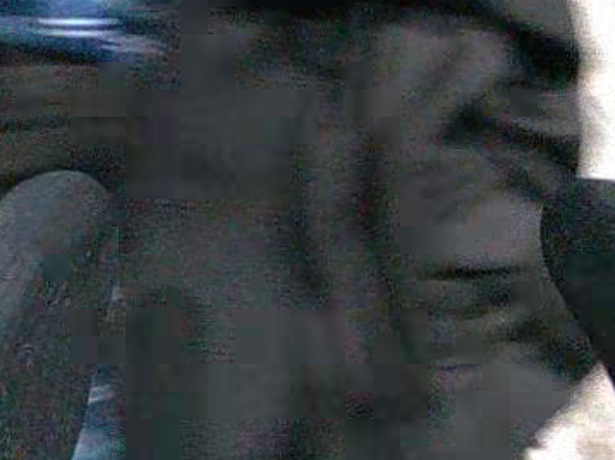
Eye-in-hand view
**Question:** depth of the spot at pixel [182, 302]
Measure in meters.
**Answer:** Somewhere near 0.188 meters.

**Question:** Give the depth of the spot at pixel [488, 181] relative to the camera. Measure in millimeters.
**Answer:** I'd say 207 millimeters.

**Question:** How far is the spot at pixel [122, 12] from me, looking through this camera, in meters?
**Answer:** Its depth is about 0.190 meters.

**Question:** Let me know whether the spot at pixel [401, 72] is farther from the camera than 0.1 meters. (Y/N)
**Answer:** Y

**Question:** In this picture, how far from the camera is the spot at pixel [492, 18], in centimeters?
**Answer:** 19.6 centimeters.

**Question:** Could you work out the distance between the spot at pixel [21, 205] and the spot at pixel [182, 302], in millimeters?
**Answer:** That's roughly 110 millimeters.

